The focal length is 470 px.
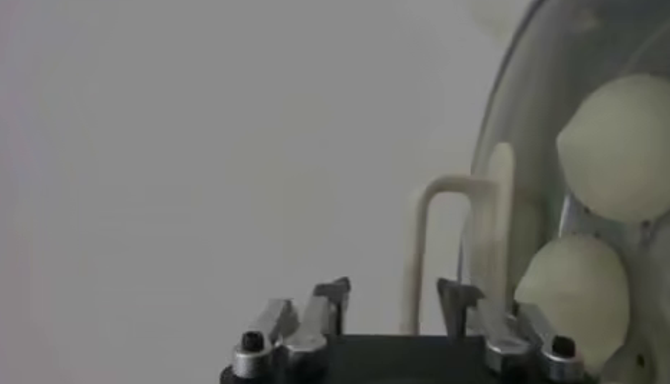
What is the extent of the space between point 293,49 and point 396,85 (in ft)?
0.468

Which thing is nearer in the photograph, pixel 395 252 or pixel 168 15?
pixel 395 252

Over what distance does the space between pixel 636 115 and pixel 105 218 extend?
1.960 feet

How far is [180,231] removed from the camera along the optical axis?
0.603 metres

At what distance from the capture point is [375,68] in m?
0.611

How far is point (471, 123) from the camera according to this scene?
1.956ft

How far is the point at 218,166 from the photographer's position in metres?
0.602

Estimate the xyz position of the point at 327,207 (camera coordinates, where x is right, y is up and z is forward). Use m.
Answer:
(-0.007, -0.018, 0.569)

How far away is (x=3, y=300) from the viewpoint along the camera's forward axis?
24.25 inches

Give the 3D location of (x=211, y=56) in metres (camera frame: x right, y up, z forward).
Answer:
(-0.159, 0.177, 0.627)

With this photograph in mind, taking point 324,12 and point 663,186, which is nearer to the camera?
point 663,186

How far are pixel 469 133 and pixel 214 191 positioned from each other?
1.079 ft

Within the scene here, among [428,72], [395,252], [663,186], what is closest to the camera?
[663,186]

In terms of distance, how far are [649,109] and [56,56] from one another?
703 millimetres

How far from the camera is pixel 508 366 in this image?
150 mm

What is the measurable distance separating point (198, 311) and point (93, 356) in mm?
131

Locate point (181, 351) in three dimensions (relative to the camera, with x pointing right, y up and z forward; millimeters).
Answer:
(-186, -195, 599)

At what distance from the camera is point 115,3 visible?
2.157 ft

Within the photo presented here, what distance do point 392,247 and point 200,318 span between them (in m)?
0.252

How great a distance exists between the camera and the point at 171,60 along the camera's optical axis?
63.4cm

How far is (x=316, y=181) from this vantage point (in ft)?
1.889

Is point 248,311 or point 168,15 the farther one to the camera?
point 168,15

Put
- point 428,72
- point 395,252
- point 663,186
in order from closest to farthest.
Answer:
1. point 663,186
2. point 395,252
3. point 428,72
